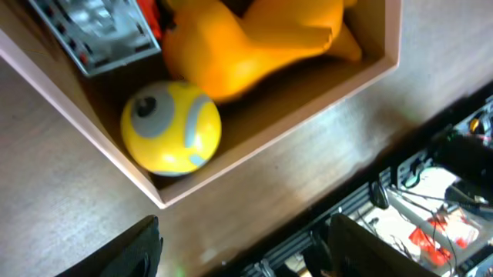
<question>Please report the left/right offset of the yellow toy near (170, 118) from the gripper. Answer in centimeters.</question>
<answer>Left: 3.9 cm.</answer>
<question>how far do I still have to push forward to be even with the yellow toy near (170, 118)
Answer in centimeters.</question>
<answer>5.0 cm.</answer>
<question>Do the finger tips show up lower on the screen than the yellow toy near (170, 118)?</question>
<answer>Yes.</answer>
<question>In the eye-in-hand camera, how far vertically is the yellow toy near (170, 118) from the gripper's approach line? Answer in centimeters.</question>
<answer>Up: 2.5 cm.</answer>
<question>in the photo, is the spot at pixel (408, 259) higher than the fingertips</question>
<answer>No.</answer>
